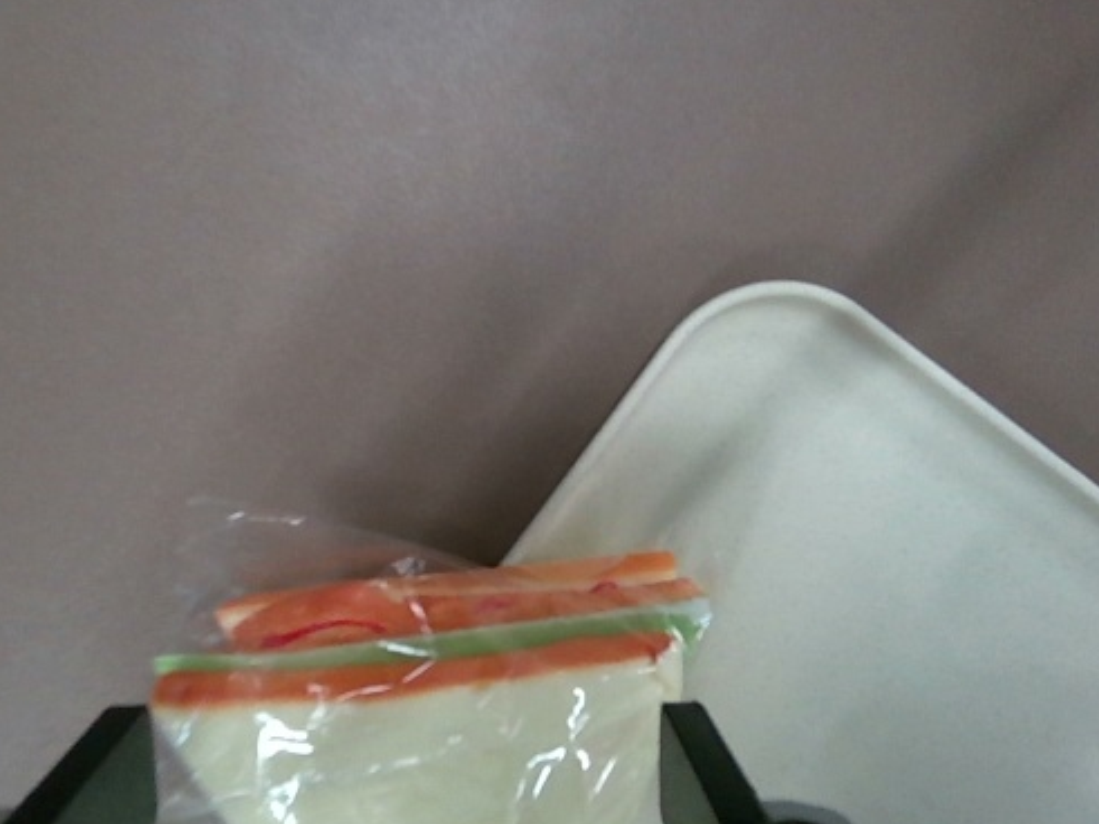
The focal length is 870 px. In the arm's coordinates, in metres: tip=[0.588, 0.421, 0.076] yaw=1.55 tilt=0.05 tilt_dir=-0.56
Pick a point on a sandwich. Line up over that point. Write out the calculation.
Sandwich: at (439, 796)
Going straight down, the gripper lands at: (420, 679)
Gap right in the picture ≈ 0.003 m
Gap up in the picture ≈ -0.026 m
Picture right, in the arm's axes = (cos(yaw), sin(yaw)) = (cos(1.55), sin(1.55)) = (0.021, 1.000)
Picture up, in the arm's axes = (-sin(yaw), cos(yaw)) = (-1.000, 0.021)
Move = gap right · picture right + gap up · picture up = 0.003 · (0.021, 1.000) + (-0.026) · (-1.000, 0.021) = (0.026, 0.002) m
Goal = tip + move = (0.588, 0.421) + (0.026, 0.002) = (0.614, 0.423) m
Distance to move = √(0.026² + 0.002²) = 0.026 m
Already lined up (within 0.02 m)? 0.026 ≥ 0.02, so no
